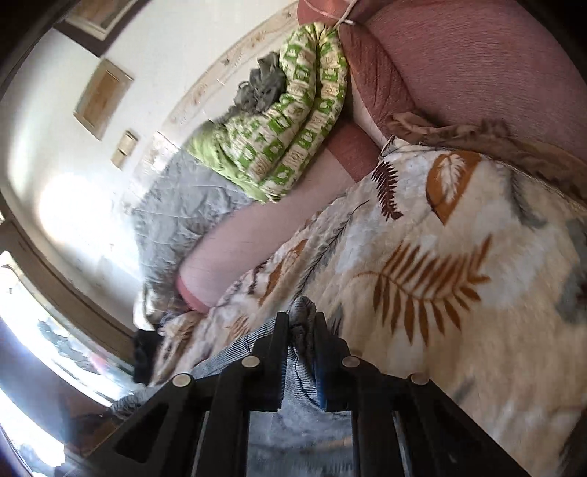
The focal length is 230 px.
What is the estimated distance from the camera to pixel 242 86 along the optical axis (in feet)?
1.661

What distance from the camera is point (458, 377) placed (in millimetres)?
137

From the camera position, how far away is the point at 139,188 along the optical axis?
30.59 inches

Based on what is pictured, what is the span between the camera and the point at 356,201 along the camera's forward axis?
44.8 cm

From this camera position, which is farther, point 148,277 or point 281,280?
point 148,277

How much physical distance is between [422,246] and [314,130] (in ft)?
1.098

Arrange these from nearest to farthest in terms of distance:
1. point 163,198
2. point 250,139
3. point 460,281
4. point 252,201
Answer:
point 460,281 → point 250,139 → point 252,201 → point 163,198

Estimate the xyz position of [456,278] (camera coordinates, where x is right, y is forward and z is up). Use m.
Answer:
(0.169, 0.196, -0.021)

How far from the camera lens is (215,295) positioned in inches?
27.85

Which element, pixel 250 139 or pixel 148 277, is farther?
pixel 148 277

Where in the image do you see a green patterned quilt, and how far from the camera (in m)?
[294,120], 0.395 m

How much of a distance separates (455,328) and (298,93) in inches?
18.76

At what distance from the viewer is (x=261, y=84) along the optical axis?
1.313 ft

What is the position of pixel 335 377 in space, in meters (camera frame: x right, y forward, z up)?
(0.013, 0.072, -0.042)

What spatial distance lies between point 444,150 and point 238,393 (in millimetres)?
434

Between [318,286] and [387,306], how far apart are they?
14.3cm

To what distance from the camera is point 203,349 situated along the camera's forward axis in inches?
21.73

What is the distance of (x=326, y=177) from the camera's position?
516 mm
